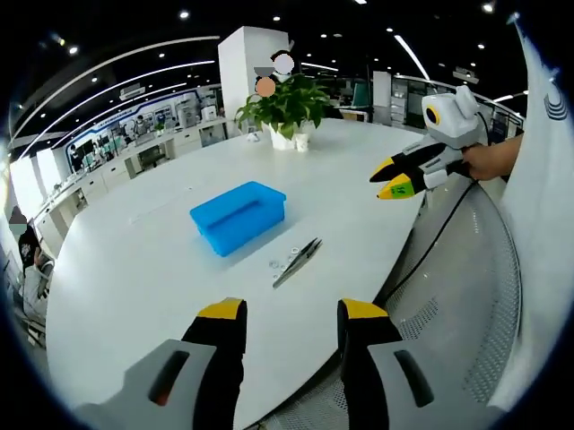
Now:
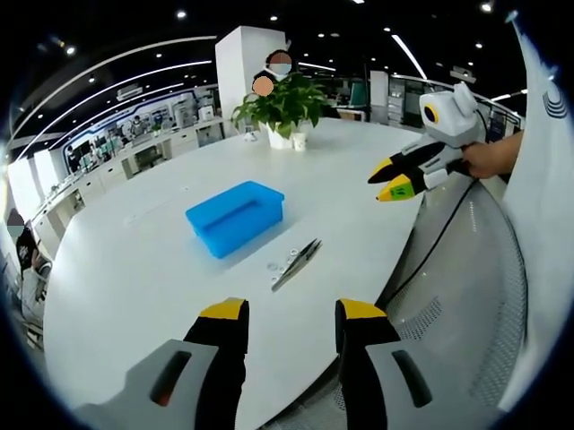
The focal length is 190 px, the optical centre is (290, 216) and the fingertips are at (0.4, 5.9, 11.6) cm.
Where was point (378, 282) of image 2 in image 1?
[376, 281]
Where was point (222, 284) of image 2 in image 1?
[225, 281]
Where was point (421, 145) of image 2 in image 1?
[422, 146]
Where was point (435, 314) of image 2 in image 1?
[432, 313]
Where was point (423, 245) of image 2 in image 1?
[422, 245]
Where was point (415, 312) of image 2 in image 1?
[414, 311]
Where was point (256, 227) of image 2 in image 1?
[259, 227]
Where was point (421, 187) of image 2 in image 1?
[421, 187]
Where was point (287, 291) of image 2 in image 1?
[287, 288]
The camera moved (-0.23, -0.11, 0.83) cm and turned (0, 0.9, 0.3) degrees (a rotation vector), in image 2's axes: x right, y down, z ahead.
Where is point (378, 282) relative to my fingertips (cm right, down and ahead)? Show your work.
Same point in image 1: (376, 281)
Lens distortion: too large to triangulate
Depth by eye ≈ 24.0 cm
Right of the camera ≈ 12.6 cm
Down from the camera ≈ 9.6 cm
From the fingertips = (right, down, depth) − fingertips = (12.6, 9.6, 24.0) − (0.4, 5.9, 11.6) = (12.2, 3.7, 12.4) cm
Is that point where the fingertips would close? no
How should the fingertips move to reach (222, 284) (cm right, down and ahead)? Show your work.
Same point in image 1: (225, 281)
Lens distortion: small
With the camera's turn undone = (225, 281) rotated by (0, -0.9, -0.3) degrees = (222, 282)
Shift in y = 282 − 284 = -2 px, too small to triangulate
Depth by eye ≈ 25.7 cm
Right of the camera ≈ -10.1 cm
Down from the camera ≈ 10.2 cm
From the fingertips = (right, down, depth) − fingertips = (-10.1, 10.2, 25.7) − (0.4, 5.9, 11.6) = (-10.5, 4.3, 14.1) cm
Is that point where the fingertips would close? no
